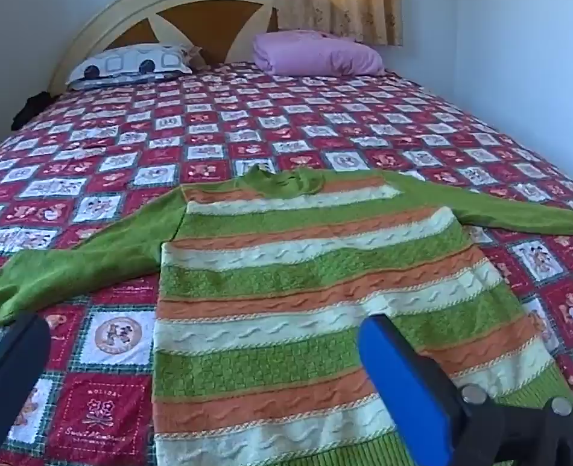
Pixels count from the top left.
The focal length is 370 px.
> I'd like to know the distance between the surface at (45, 70) and the surface at (140, 431). A rough figure will do.
81 inches.
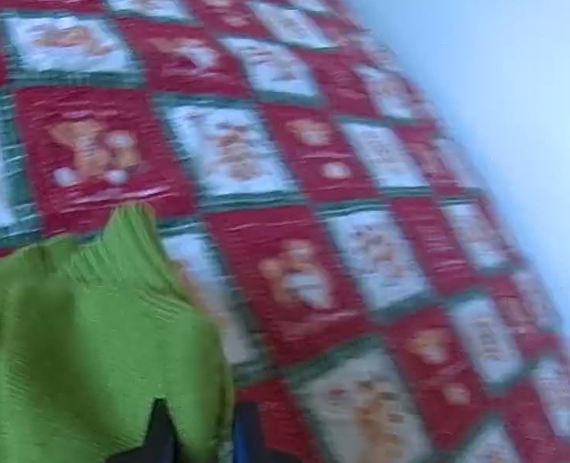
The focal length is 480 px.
> I'd like to know the distance between the surface at (71, 29) and the surface at (442, 57). A rough figure will do.
52 inches.
